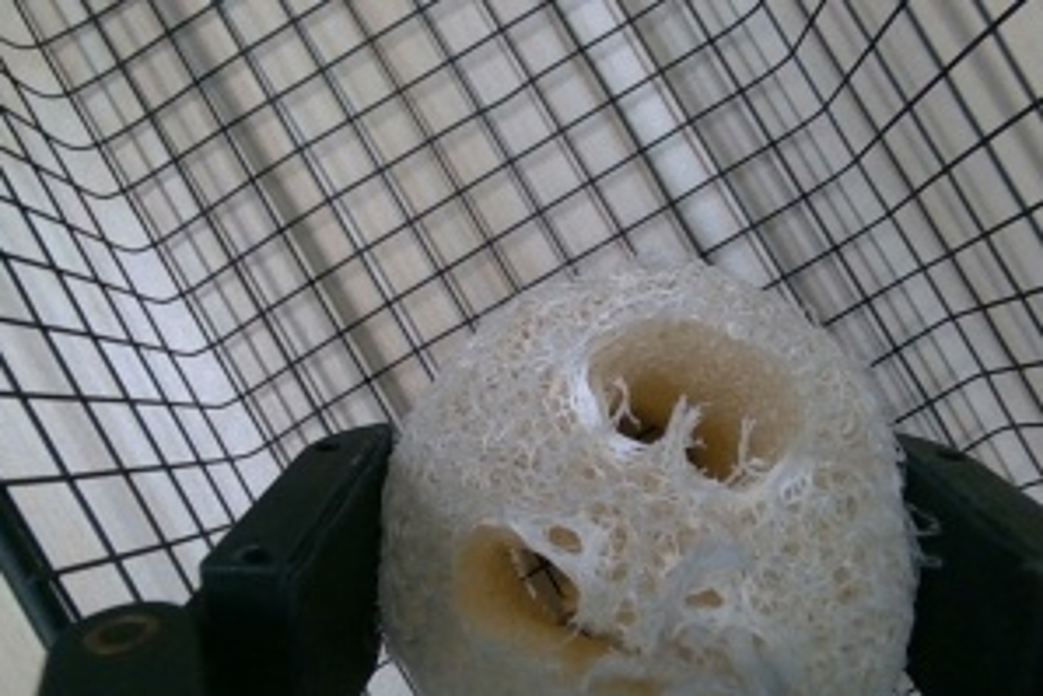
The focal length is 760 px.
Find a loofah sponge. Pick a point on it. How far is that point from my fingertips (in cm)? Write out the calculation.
Where the fingertips would meet: pixel (611, 463), depth ≈ 11.2 cm
Loofah sponge: pixel (649, 592), depth ≈ 7.3 cm
Forward = object depth - fingertip depth = 7.3 - 11.2 = -3.9 cm
Right of the fingertips ≈ 0.1 cm
Down from the fingertips ≈ 1.0 cm
Straight-line distance = sqrt(forward^2 + right^2 + down^2) = sqrt((-3.9)^2 + 0.1^2 + 1.0^2) = 4.0 cm
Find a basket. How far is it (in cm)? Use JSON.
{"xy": [194, 208], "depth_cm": 16.8}
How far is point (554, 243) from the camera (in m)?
0.166
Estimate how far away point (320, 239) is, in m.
0.168
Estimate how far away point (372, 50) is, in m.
0.168
